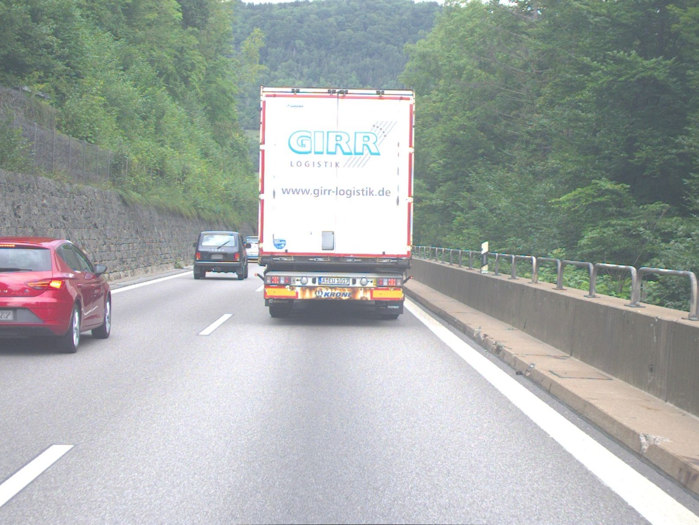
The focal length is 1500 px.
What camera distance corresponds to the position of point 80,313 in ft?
59.2

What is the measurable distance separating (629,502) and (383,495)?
1442mm

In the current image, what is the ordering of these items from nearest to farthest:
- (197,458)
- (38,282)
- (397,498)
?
(397,498) < (197,458) < (38,282)

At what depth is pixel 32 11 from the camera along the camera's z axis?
37.9 meters

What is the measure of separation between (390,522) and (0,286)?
9941 mm

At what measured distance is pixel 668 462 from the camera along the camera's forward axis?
9.90m

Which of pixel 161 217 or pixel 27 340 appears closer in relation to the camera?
pixel 27 340

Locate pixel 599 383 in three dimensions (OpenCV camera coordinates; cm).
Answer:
(243, 117, 1455)

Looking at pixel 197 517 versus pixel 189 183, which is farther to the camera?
pixel 189 183

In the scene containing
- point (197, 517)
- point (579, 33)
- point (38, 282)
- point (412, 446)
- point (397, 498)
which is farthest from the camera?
point (579, 33)

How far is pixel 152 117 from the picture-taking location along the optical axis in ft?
241

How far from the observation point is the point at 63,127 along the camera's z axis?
153ft

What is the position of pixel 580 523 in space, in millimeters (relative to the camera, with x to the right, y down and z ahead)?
(1249, 1396, 8077)

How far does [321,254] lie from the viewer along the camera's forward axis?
946 inches

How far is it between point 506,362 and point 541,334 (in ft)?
10.8

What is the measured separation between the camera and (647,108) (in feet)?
160

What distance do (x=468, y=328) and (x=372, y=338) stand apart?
2.98 meters

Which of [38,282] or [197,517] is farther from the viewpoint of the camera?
[38,282]

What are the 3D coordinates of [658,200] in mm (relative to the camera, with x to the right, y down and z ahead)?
(9562, -1910, 46360)

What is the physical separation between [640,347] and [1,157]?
21880 mm

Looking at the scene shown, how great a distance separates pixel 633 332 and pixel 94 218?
2869cm

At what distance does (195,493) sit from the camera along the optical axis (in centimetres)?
883

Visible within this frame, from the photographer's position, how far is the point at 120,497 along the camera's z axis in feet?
28.3
